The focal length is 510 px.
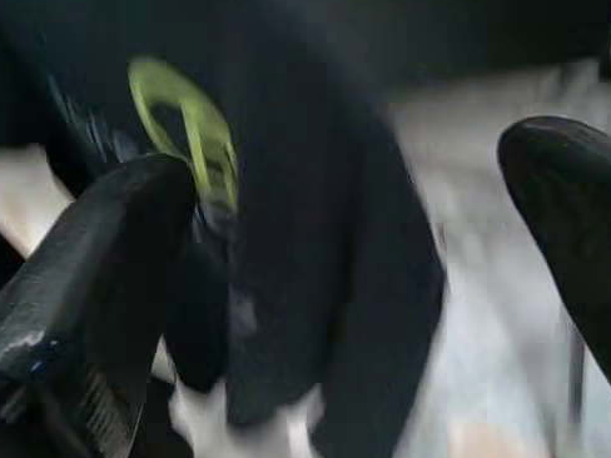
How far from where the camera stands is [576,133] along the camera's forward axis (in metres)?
0.087

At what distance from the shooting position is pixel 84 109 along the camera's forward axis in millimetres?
284

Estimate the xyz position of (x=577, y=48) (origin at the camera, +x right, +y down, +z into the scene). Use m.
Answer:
(0.453, -0.301, 0.835)

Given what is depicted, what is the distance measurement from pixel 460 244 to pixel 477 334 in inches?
5.89

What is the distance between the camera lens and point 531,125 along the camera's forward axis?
0.315 feet

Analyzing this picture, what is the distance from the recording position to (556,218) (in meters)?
0.087

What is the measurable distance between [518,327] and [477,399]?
135 millimetres

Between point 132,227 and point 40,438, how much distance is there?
0.029 m

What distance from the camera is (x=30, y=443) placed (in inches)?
2.49

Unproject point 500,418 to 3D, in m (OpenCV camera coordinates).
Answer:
(0.273, 0.266, 0.735)

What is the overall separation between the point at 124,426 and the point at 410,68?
791mm

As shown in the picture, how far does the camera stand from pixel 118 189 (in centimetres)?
7.4

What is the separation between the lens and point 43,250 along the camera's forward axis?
0.211 feet

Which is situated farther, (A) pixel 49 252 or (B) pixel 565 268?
(B) pixel 565 268

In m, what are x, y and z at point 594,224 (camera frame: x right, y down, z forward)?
(0.043, -0.001, 0.077)

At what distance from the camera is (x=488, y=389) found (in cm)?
75.6

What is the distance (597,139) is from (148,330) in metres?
0.078

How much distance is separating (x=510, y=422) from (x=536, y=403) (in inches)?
1.95

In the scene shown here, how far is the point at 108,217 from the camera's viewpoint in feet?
0.224
